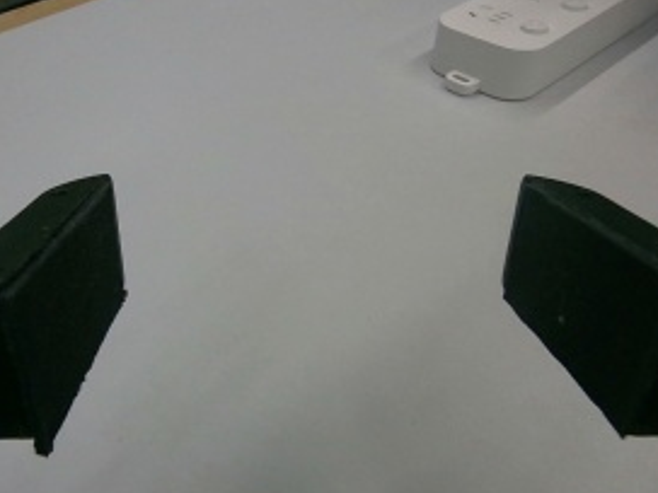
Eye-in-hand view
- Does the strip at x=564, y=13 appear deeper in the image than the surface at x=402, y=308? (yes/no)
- Yes.
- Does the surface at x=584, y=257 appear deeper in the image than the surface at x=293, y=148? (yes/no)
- No.
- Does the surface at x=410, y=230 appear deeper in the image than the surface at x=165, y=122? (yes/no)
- No.
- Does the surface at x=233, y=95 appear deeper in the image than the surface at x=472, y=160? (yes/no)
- Yes.
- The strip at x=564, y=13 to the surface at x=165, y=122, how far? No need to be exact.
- About 24 cm.
